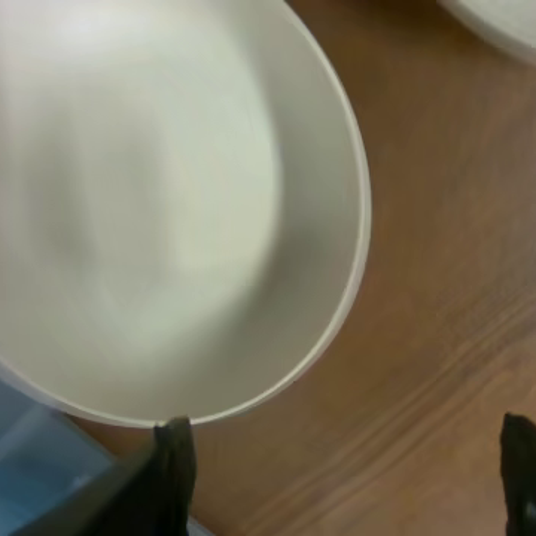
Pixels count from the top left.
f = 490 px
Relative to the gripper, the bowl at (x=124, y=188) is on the left.
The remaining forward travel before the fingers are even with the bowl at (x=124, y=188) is 159 millimeters.
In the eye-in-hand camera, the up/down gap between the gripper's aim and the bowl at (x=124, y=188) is 8 millimeters up.
